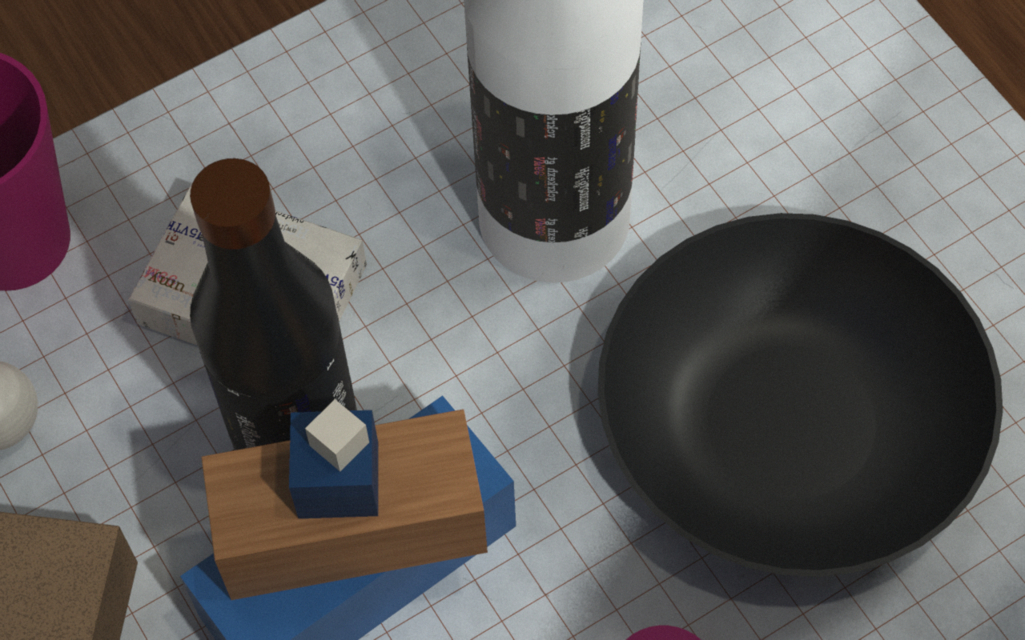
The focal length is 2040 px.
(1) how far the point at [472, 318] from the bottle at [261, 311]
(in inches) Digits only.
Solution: 8
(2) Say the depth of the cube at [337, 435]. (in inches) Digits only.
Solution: 32
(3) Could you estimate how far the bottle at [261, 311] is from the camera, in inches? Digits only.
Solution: 32
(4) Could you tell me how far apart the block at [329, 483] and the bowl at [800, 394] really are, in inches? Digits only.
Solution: 10
